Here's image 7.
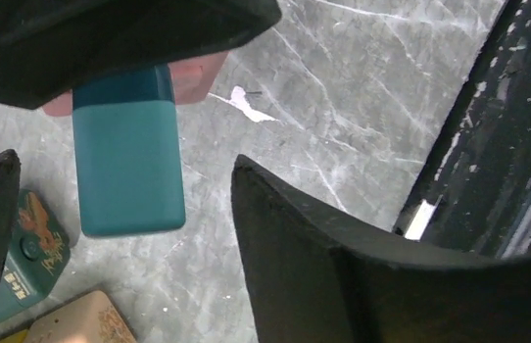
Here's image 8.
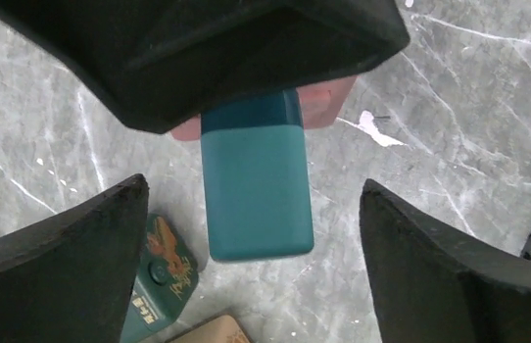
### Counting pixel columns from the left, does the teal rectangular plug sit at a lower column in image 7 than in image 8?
yes

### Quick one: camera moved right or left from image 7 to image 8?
left

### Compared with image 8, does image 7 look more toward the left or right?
right

